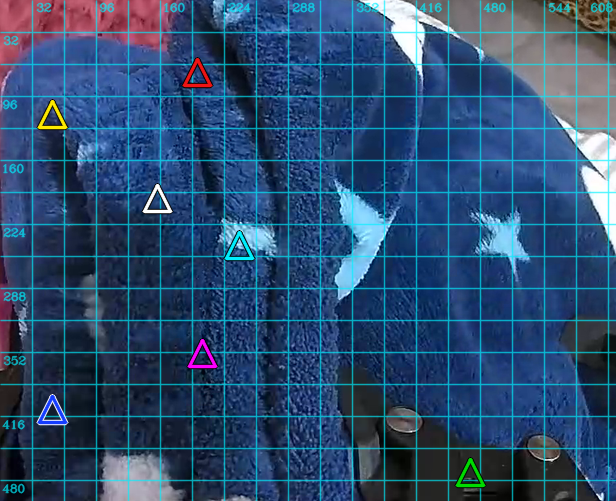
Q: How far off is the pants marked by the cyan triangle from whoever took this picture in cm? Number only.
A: 8.4
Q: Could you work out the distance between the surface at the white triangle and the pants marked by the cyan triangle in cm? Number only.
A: 1.6
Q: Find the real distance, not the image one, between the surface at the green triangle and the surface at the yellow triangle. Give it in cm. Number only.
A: 9.7
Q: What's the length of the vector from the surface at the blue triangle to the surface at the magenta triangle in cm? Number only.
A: 2.8
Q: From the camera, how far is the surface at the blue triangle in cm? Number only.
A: 7.4
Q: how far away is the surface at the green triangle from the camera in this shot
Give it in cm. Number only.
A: 8.0
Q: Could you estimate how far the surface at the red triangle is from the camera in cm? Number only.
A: 8.9
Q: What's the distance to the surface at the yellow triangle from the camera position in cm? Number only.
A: 7.6
